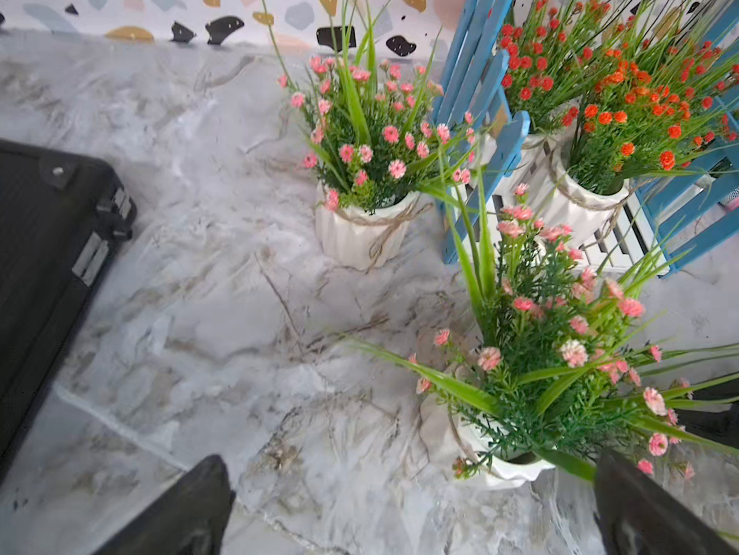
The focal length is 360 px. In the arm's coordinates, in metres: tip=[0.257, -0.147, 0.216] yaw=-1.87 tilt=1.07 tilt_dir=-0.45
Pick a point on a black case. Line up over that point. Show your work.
Black case: pixel (18, 217)
Where the gripper would land: (340, 499)
Gap right in the picture: about -0.234 m
Gap up in the picture: about 0.148 m
Picture right, in the arm's axes = (cos(yaw), sin(yaw)) = (cos(-1.87), sin(-1.87)) = (-0.295, -0.956)
Picture up, in the arm's axes = (-sin(yaw), cos(yaw)) = (0.956, -0.295)
Move = gap right * picture right + gap up * picture up = -0.234 * (-0.295, -0.956) + 0.148 * (0.956, -0.295) = (0.211, 0.180) m
Goal = tip + move = (0.257, -0.147) + (0.211, 0.180) = (0.468, 0.033) m
Length of the move = sqrt(0.211^2 + 0.180^2) = 0.277 m
Lined up before the move (within 0.02 m)? 0.277 >= 0.02, so no
